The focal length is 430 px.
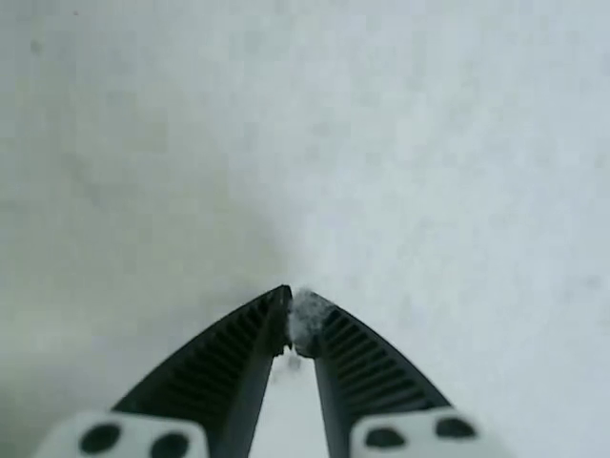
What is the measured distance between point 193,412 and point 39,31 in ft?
0.418

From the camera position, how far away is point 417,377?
0.303ft

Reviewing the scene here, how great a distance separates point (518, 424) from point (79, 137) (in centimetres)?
21.8

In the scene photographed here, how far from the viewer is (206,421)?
0.080 metres

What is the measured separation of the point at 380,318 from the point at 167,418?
113mm

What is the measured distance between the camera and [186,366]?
94 millimetres

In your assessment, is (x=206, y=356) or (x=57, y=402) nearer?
(x=206, y=356)

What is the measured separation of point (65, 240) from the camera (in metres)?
0.147

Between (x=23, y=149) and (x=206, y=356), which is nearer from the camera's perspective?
(x=206, y=356)

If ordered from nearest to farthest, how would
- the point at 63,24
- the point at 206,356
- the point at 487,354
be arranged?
the point at 206,356 < the point at 63,24 < the point at 487,354

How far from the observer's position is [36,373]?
152 mm

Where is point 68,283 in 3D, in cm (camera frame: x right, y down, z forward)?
(-8.0, 2.1, 15.0)

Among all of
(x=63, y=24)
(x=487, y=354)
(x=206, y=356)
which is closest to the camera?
(x=206, y=356)

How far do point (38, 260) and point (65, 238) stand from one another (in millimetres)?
12

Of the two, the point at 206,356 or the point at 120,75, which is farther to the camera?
the point at 120,75

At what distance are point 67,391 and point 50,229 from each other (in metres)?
0.058

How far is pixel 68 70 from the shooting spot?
140 mm

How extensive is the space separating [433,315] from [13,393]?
0.161 metres

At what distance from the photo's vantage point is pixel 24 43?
0.137m

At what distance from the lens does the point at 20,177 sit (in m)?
0.142

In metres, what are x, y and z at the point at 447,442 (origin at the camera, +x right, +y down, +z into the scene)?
(0.025, 0.037, 0.074)

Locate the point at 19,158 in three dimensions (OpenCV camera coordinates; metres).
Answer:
(-0.091, -0.021, 0.141)

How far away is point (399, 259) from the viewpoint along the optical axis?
0.571 ft
